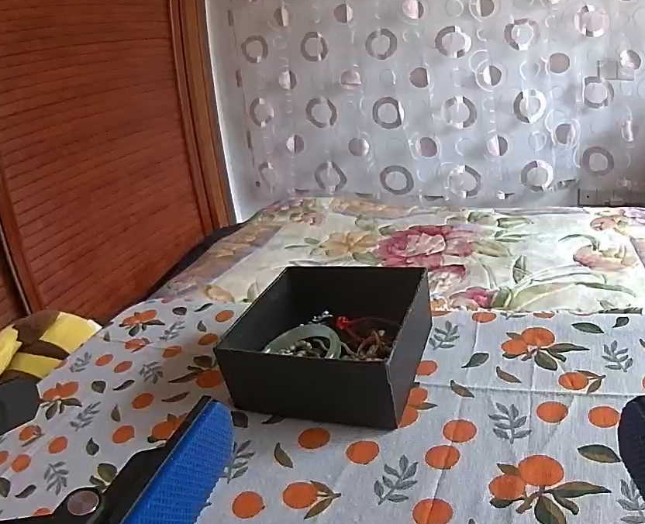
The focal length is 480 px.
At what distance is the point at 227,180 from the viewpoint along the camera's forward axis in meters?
2.534

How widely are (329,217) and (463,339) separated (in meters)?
1.148

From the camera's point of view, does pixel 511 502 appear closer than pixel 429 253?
Yes

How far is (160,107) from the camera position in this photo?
127.0 centimetres

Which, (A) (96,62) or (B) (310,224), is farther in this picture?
(B) (310,224)

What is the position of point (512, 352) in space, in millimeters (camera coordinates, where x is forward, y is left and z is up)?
(340, -143, -70)

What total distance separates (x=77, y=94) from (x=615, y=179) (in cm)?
206.8

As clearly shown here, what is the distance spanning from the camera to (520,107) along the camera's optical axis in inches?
74.11

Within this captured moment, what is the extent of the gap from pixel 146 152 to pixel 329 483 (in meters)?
1.177

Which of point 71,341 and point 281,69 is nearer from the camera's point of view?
point 71,341

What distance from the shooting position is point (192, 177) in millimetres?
1443

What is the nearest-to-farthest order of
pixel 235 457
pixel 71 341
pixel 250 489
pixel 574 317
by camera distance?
1. pixel 250 489
2. pixel 235 457
3. pixel 574 317
4. pixel 71 341

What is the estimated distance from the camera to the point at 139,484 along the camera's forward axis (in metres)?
0.078

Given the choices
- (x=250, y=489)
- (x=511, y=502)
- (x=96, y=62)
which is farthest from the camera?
(x=96, y=62)

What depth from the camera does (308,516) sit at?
24.3 cm

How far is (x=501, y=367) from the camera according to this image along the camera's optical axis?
32.9 centimetres

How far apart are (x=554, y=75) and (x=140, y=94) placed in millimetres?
1632

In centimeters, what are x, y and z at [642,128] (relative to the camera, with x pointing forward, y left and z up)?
(167.6, -135.7, 60.3)

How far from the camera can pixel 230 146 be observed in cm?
246.1

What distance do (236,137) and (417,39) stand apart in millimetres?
1049

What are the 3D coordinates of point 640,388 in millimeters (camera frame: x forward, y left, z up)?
(265, -214, -89)

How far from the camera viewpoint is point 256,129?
93.40 inches

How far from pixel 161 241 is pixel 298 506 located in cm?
116.5
